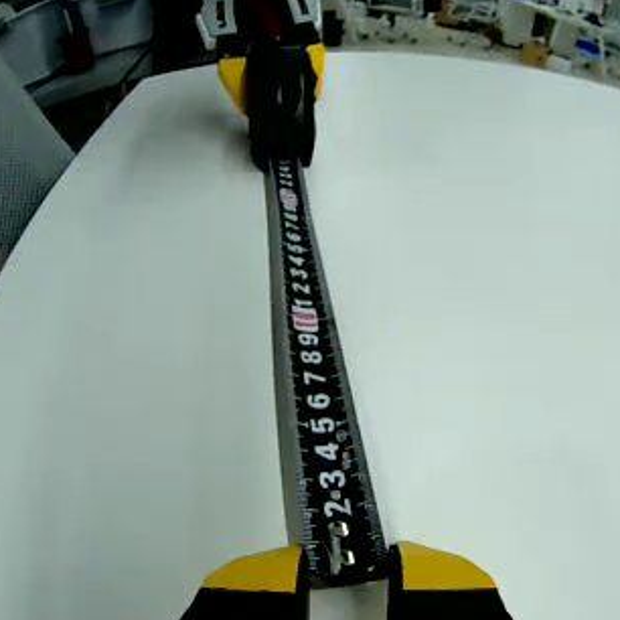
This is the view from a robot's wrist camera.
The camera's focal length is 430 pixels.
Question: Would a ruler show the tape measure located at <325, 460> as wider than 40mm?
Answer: No

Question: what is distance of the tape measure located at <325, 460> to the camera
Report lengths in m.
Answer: 0.133

